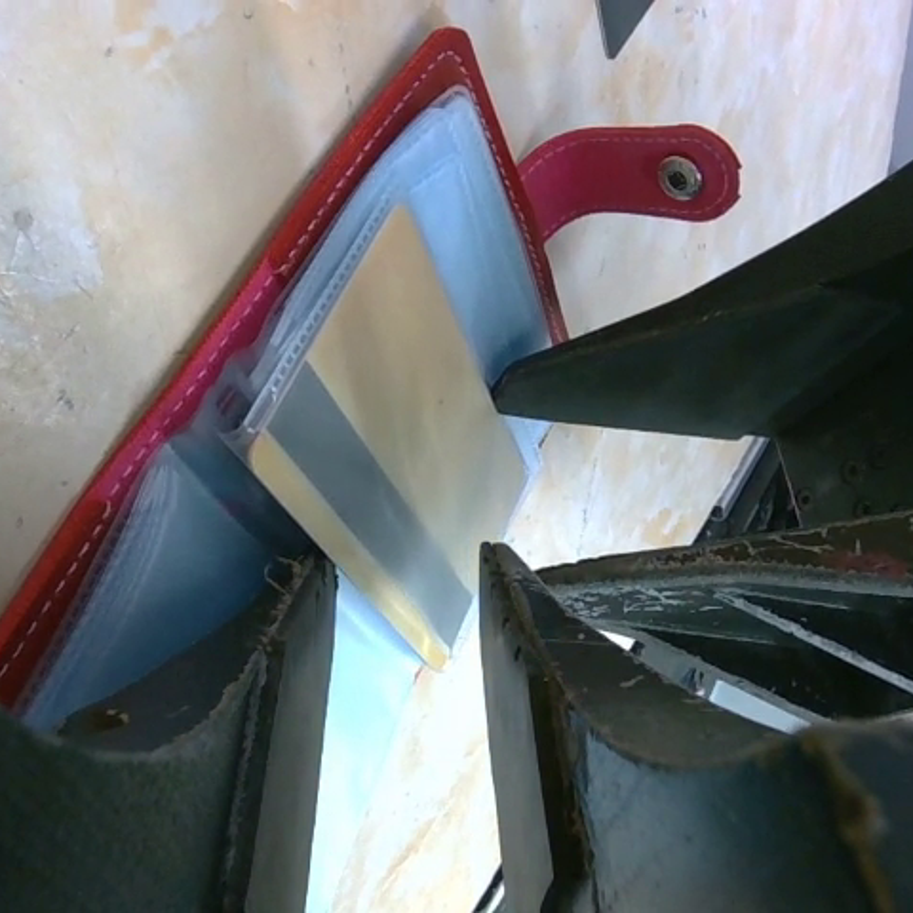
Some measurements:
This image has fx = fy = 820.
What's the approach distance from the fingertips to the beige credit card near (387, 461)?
0.7 in

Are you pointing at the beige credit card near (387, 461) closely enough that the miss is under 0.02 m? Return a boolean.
true

